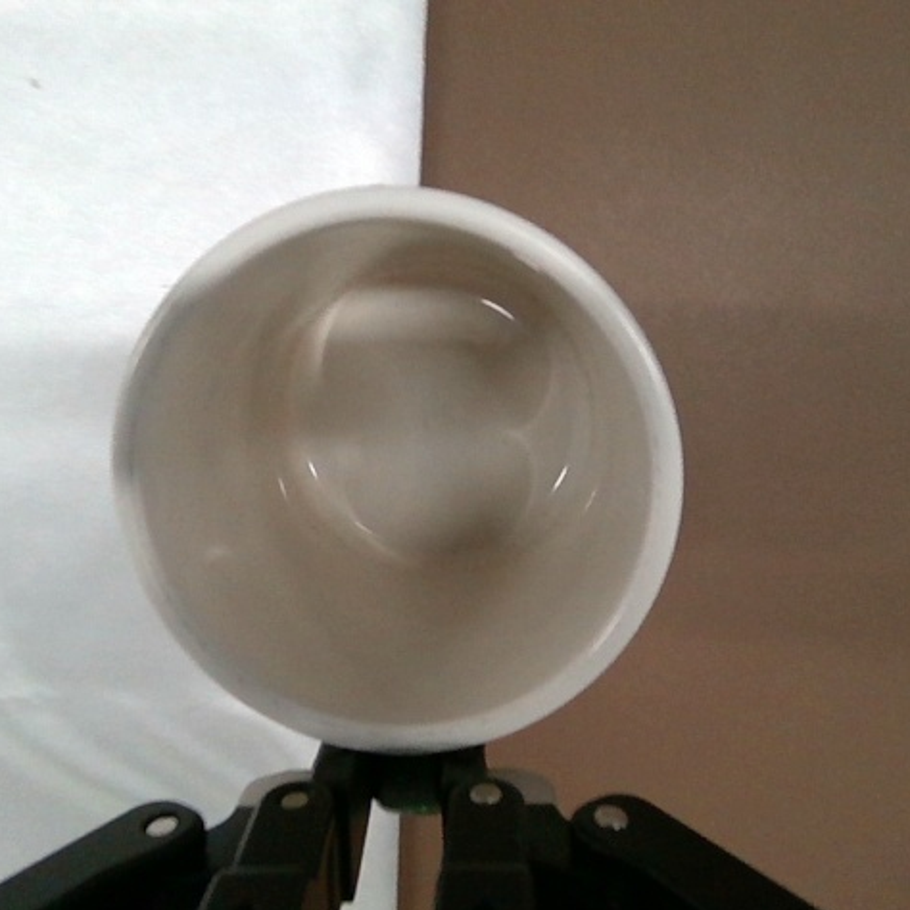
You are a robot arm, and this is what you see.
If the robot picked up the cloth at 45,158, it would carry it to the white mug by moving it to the right in the frame.
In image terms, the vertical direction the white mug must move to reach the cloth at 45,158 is up.
